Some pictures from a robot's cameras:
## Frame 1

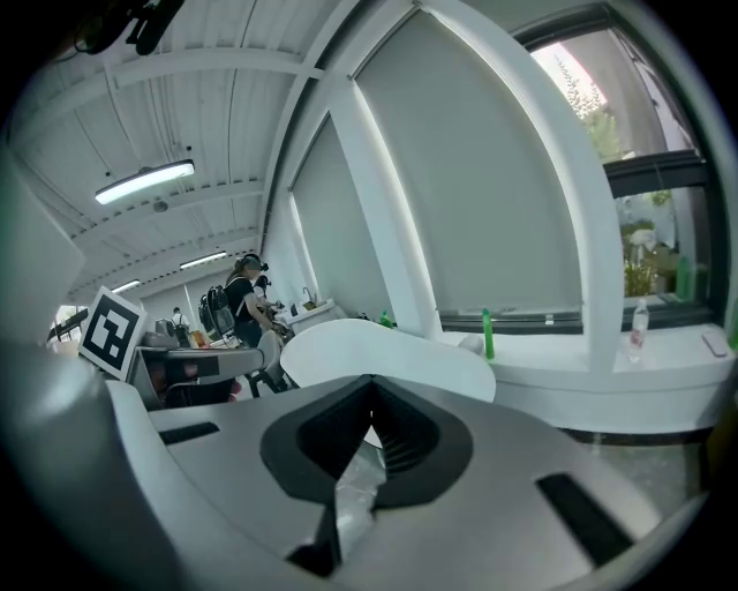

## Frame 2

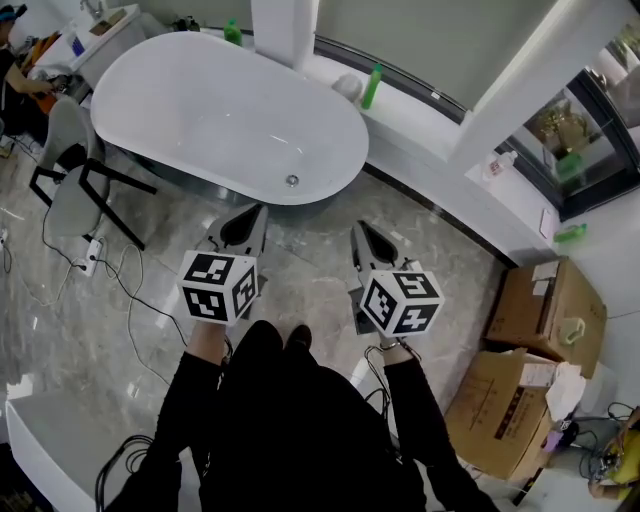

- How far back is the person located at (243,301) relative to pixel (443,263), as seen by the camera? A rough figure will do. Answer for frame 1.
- roughly 31 centimeters
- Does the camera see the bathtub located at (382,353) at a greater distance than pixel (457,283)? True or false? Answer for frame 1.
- true
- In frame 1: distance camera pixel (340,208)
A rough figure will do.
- roughly 141 centimeters
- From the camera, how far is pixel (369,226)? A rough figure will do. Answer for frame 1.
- roughly 103 centimeters
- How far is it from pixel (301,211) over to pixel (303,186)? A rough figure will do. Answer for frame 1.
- roughly 34 centimeters
